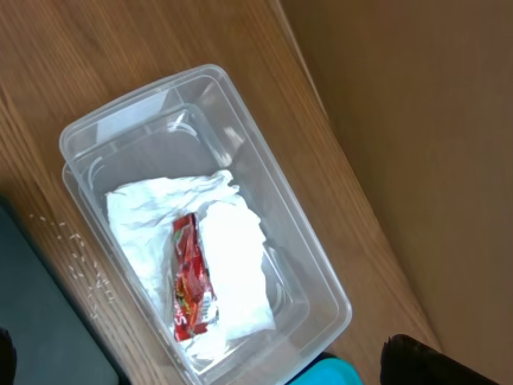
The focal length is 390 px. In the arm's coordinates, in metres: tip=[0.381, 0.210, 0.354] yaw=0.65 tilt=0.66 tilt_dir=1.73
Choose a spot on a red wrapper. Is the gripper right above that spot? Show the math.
Red wrapper: pixel (194, 301)
Going straight down, the gripper lands at: (88, 278)
Gap right in the picture ≈ 0.106 m
Gap up in the picture ≈ -0.022 m
Picture right, in the arm's axes = (cos(yaw), sin(yaw)) = (cos(0.65), sin(0.65)) = (0.796, 0.605)
Picture up, in the arm's axes = (-sin(yaw), cos(yaw)) = (-0.605, 0.796)
Move = gap right × picture right + gap up × picture up = 0.106 × (0.796, 0.605) + (-0.022) × (-0.605, 0.796) = (0.098, 0.047) m
Goal = tip + move = (0.381, 0.210) + (0.098, 0.047) = (0.479, 0.257) m
Distance to move = √(0.098² + 0.047²) = 0.109 m
Lined up (within 0.02 m)? 0.109 ≥ 0.02, so no
